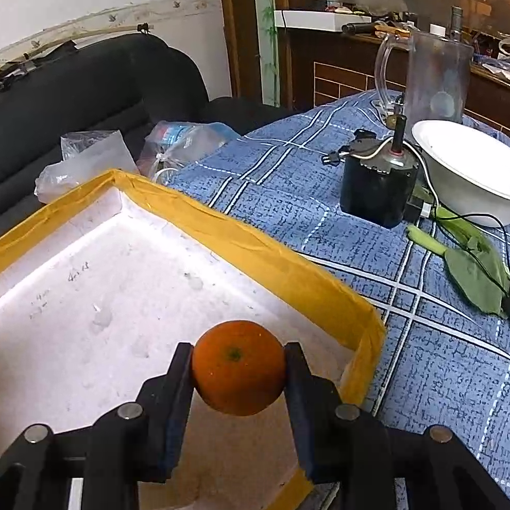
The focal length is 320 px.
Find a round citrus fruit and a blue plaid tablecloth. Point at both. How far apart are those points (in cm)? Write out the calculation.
Round citrus fruit: at (239, 367), depth: about 9.5 cm
Blue plaid tablecloth: at (472, 371), depth: about 14.1 cm
Offset across the image: about 14.0 cm
Depth offset = 14.1 - 9.5 = 4.6 cm
Total distance = sqrt(offset across the image^2 + depth offset^2) = sqrt(14.0^2 + 4.6^2) = 14.7 cm
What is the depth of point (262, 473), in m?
0.124
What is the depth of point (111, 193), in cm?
23.2
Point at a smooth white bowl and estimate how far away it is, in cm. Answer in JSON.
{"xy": [480, 175], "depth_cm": 24.2}
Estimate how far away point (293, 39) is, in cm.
78.9
